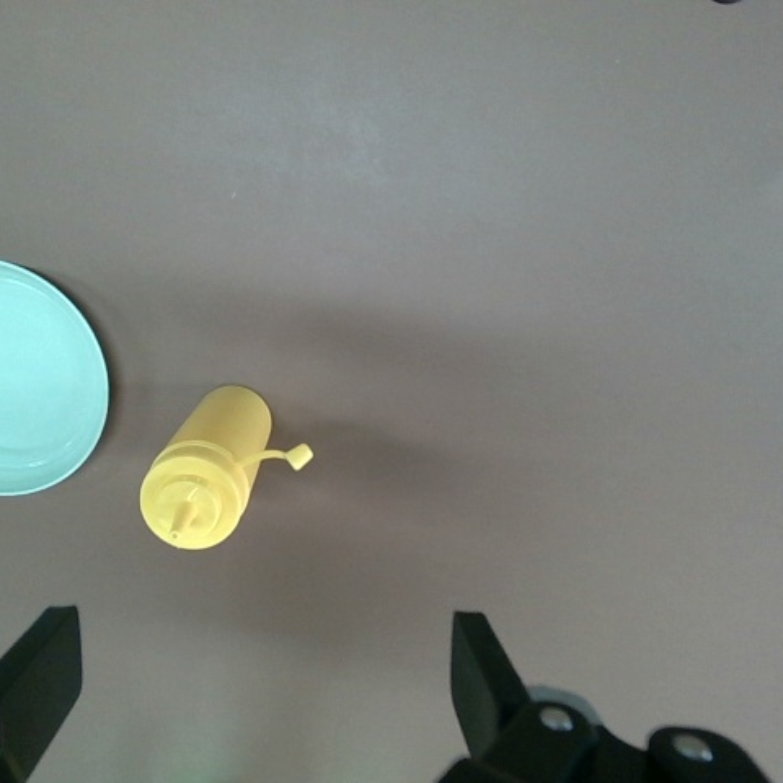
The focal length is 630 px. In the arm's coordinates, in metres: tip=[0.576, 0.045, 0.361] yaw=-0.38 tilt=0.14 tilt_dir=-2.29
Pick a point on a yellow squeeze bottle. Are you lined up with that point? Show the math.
Yellow squeeze bottle: pixel (204, 470)
Spot straight below the gripper: (316, 359)
Error right in the picture ~ -0.060 m
Error up in the picture ~ -0.035 m
Picture right, in the arm's axes = (cos(yaw), sin(yaw)) = (cos(-0.38), sin(-0.38)) = (0.929, -0.371)
Picture up, in the arm's axes = (-sin(yaw), cos(yaw)) = (0.371, 0.929)
Move = error right * picture right + error up * picture up = -0.060 * (0.929, -0.371) + (-0.035) * (0.371, 0.929) = (-0.069, -0.010) m
Target = tip + move = (0.576, 0.045) + (-0.069, -0.010) = (0.507, 0.035) m
Distance to move = sqrt((-0.069)**2 + (-0.010)**2) = 0.070 m
Lined up (within 0.02 m)? 0.070 >= 0.02, so no
